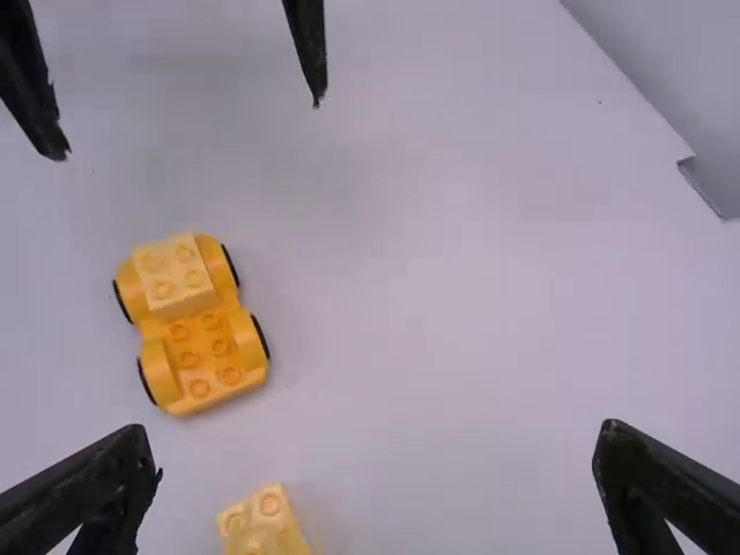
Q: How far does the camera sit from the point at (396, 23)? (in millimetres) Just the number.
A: 414
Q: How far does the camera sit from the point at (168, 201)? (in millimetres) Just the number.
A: 289
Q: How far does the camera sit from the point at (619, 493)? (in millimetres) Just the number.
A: 86
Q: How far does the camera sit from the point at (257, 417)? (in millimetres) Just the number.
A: 235
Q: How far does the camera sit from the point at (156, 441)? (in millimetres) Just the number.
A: 223
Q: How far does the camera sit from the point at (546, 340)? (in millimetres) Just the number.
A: 282
